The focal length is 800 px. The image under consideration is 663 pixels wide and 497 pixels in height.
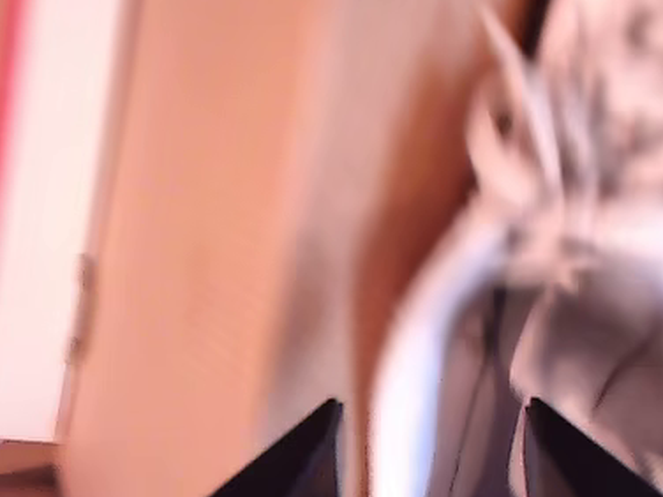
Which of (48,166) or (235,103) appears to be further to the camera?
(48,166)

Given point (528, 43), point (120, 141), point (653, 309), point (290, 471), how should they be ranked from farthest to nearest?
point (120, 141)
point (528, 43)
point (653, 309)
point (290, 471)

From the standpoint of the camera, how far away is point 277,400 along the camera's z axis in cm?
18.5

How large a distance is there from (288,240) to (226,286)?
25 millimetres

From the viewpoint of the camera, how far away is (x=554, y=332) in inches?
7.77

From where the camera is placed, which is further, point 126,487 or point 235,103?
point 126,487

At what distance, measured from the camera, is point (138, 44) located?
32.8 cm

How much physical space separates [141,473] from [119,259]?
0.306 ft

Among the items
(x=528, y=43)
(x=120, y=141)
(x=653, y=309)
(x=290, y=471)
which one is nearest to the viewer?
(x=290, y=471)

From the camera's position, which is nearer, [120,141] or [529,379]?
[529,379]

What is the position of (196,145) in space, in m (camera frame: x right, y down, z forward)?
(-0.037, -0.029, 0.230)

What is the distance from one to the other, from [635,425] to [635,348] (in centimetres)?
1.8

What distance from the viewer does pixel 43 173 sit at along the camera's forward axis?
1.121 ft

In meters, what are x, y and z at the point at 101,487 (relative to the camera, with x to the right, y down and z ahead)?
(-0.078, 0.082, 0.287)

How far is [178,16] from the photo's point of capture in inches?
10.68

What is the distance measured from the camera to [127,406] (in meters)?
0.27

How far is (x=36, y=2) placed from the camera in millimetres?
332

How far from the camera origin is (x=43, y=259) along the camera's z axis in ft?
1.14

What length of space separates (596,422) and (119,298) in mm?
178

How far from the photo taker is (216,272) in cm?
20.2

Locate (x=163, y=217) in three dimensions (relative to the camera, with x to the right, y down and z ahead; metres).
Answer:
(-0.051, -0.009, 0.251)

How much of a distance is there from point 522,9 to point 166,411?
0.493ft
